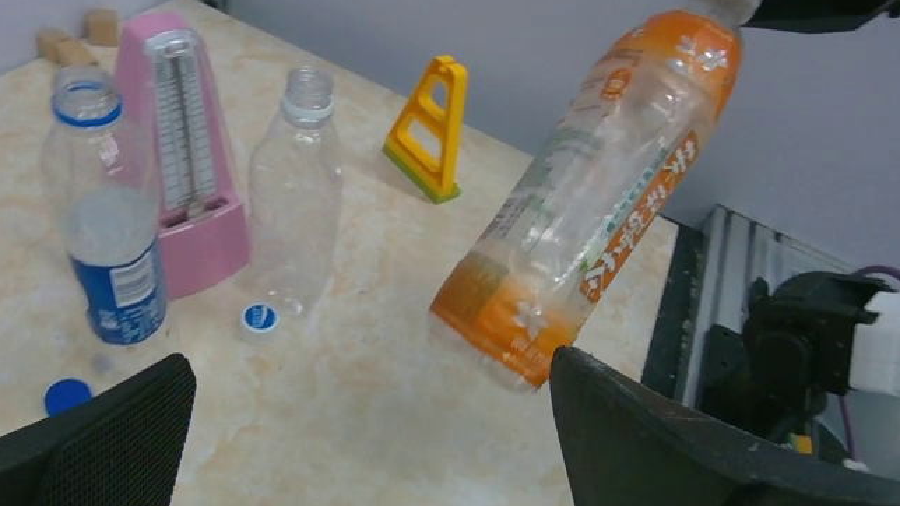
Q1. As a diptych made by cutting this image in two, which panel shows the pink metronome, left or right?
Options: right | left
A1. left

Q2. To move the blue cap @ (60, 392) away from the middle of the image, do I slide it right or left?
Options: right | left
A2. left

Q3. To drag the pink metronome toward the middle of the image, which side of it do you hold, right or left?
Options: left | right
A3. right

